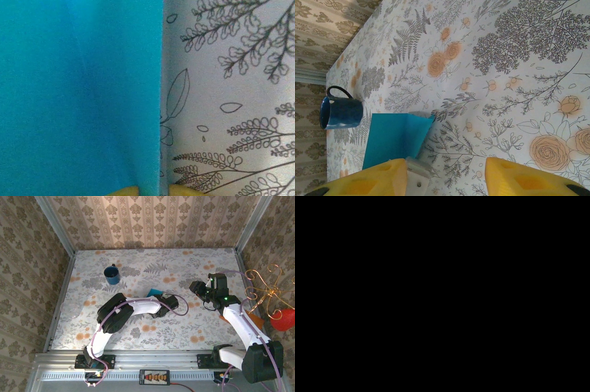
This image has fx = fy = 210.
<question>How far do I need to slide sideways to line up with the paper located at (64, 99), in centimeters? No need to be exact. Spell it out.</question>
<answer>Four centimetres to the left.</answer>
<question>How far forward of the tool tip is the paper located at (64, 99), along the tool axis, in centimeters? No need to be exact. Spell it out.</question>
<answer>Two centimetres.</answer>
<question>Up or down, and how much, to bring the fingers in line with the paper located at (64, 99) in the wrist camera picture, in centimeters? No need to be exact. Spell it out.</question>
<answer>Four centimetres up.</answer>
